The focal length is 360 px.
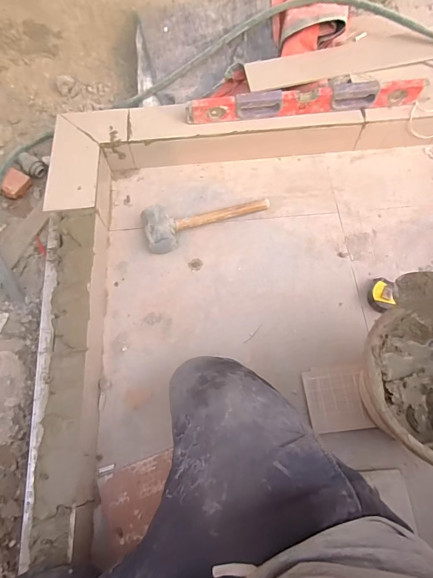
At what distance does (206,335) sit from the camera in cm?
76.8

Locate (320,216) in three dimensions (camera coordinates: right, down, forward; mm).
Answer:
(262, -181, 900)

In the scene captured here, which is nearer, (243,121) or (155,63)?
(243,121)

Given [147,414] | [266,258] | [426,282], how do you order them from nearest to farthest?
[426,282]
[147,414]
[266,258]

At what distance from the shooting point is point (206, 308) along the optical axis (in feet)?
2.69

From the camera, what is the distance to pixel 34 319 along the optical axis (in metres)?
0.89

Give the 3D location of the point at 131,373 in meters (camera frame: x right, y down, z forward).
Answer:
(-0.180, 0.180, 0.762)

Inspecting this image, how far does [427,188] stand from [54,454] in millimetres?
1015

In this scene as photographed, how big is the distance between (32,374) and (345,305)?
0.73m

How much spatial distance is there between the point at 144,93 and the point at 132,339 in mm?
770

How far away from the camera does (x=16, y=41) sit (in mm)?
1105

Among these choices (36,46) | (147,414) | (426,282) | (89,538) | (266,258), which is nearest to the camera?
(426,282)

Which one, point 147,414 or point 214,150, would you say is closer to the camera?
point 147,414

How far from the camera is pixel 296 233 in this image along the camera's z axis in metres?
0.88

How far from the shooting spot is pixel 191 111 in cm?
87.8

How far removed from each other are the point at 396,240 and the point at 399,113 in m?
0.32

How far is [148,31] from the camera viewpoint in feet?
3.37

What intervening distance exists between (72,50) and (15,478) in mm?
1207

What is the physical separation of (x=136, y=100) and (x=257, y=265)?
2.232 feet

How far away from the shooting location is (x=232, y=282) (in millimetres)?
839

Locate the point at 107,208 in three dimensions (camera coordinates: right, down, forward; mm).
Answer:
(-282, -209, 931)

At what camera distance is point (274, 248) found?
861 millimetres
